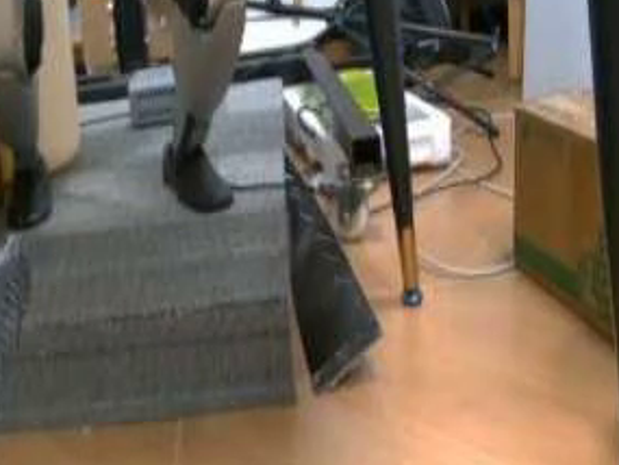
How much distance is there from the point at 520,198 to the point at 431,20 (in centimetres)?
110.3

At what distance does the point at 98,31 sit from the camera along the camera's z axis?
2.05m

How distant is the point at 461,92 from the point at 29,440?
136.8cm

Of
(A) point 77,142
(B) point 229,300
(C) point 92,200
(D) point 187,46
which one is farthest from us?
(A) point 77,142

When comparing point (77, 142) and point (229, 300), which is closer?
point (229, 300)

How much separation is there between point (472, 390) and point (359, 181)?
40.4cm

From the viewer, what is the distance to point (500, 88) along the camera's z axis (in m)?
1.96

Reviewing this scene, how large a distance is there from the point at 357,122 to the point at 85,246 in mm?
498

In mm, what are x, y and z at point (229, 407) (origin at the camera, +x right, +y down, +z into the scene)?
(-104, 169, 898)

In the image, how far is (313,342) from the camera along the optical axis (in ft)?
3.12

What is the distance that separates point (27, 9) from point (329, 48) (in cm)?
122.0

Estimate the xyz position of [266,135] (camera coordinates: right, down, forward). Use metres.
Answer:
(-0.087, -0.142, 1.384)

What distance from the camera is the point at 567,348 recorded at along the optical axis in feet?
3.10

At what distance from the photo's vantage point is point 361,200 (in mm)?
1218

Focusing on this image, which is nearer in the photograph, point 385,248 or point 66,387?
point 66,387

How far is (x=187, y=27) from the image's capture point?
1.00m

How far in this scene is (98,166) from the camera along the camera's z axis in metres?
1.33

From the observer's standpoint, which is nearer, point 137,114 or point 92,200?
point 92,200

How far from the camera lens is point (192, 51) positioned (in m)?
1.02

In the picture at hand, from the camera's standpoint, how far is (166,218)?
3.622 feet

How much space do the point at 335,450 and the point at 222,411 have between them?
0.16 meters

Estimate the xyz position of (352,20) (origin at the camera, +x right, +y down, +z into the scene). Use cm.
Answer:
(12.3, -45.9, 205.9)

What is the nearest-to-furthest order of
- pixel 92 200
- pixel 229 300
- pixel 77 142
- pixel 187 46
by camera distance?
pixel 229 300 → pixel 187 46 → pixel 92 200 → pixel 77 142
